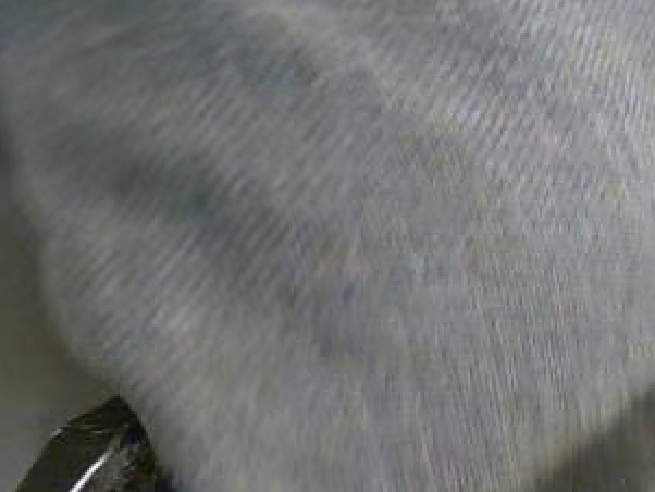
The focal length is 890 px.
The camera's distance to pixel (316, 151) comes out to 81 millimeters.
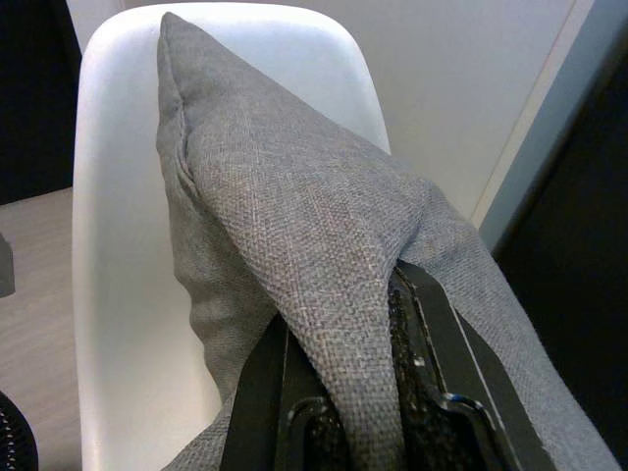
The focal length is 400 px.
The camera's distance to pixel (18, 297) comes out to 990 millimeters.
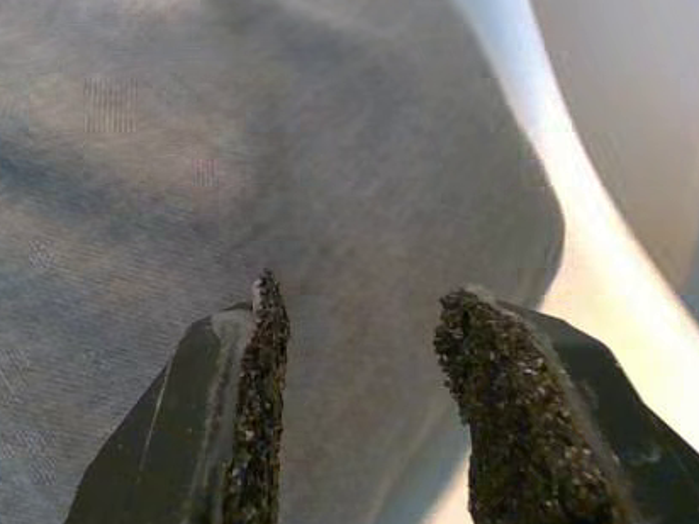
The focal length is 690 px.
The camera's distance to pixel (665, 514) comes out to 62 millimeters.
